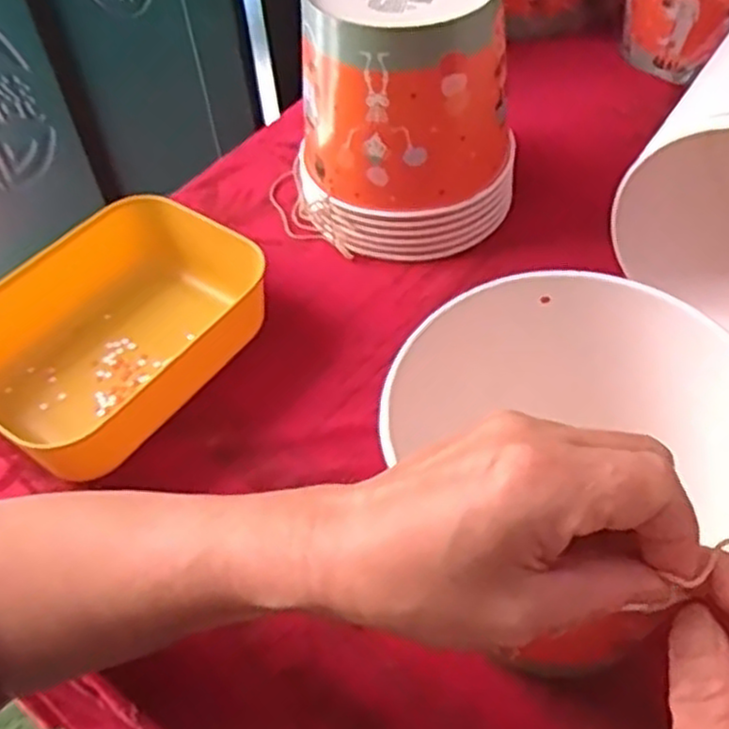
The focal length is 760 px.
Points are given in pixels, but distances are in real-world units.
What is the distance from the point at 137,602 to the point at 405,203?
0.336m

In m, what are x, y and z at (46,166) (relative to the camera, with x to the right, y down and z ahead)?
(-0.373, -0.233, 0.889)

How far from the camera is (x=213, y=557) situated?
272 mm

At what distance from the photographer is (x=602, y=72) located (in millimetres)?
739

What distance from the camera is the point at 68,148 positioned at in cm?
87.3

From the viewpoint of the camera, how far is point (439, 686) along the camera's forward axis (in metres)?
0.391

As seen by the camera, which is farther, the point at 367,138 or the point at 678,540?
the point at 367,138

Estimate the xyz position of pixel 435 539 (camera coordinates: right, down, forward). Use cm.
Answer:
(2.1, 5.2, 22.8)

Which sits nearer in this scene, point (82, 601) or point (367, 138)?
point (82, 601)

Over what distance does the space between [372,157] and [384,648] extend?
31.0 cm

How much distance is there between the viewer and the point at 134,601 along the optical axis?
0.292 metres

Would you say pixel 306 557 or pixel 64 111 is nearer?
pixel 306 557

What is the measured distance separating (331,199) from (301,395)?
155 millimetres

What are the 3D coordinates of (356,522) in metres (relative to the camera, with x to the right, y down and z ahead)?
(-0.002, 0.051, 0.250)

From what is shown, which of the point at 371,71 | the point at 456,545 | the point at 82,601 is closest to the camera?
the point at 456,545

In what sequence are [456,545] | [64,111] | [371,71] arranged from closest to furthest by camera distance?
[456,545] → [371,71] → [64,111]

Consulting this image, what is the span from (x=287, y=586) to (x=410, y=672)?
176 millimetres

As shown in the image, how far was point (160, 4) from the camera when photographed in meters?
0.732

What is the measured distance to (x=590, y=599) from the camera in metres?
0.242

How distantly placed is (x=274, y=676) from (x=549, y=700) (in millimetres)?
140

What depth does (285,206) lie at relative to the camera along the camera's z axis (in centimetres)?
62.0

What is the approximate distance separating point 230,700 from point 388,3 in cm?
42.7

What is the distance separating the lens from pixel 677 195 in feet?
1.538
